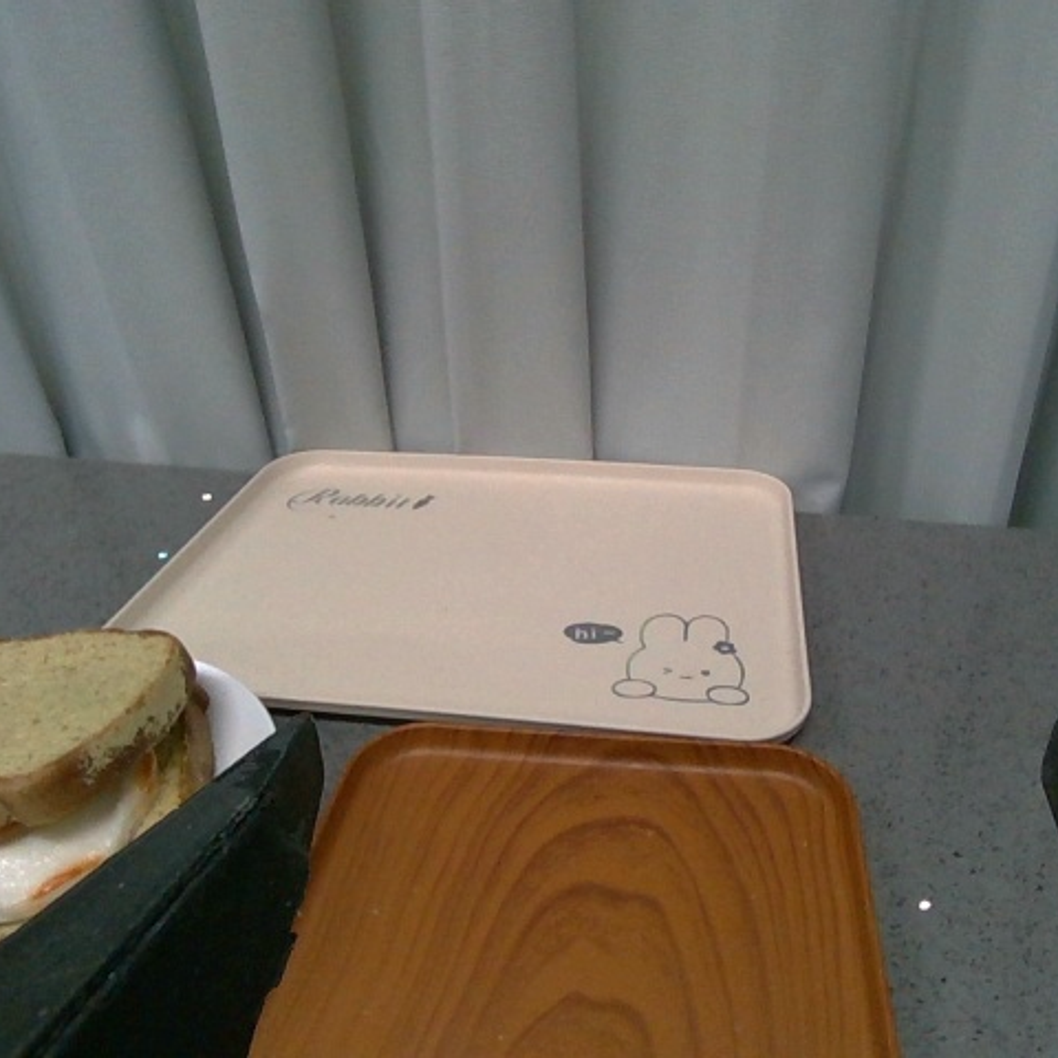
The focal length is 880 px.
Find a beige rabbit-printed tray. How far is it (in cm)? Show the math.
Location: (616, 596)
Edge pixels: (163, 567), (801, 609)
Apparent size = √((801 - 163)² + (609 - 567)²) = 639 px
Real size ≈ 37.7 cm
Distance = focal length × real size / apparent size = 880 × 37.7 / 639 = 51.9 cm
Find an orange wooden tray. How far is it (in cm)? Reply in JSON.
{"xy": [527, 891], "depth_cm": 34.2}
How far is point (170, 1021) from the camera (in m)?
0.07
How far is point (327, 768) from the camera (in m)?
0.40
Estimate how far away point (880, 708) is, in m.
0.43
